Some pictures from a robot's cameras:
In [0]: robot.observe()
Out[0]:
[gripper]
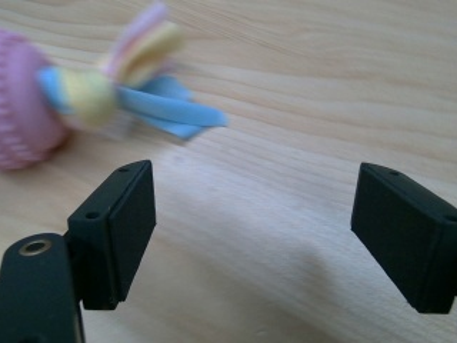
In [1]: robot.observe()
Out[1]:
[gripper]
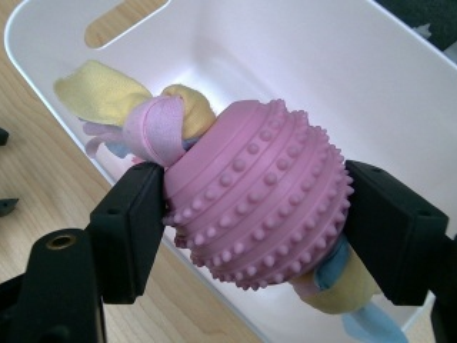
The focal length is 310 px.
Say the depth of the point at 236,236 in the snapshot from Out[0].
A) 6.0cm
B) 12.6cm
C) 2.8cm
B
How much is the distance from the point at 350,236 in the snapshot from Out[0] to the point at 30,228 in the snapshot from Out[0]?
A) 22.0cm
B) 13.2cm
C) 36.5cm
B
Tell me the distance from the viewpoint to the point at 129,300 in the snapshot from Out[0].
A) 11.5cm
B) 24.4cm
A
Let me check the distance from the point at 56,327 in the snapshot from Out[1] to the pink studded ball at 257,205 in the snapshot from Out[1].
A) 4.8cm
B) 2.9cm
A
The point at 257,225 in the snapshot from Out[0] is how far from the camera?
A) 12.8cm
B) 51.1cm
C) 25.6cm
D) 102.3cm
A
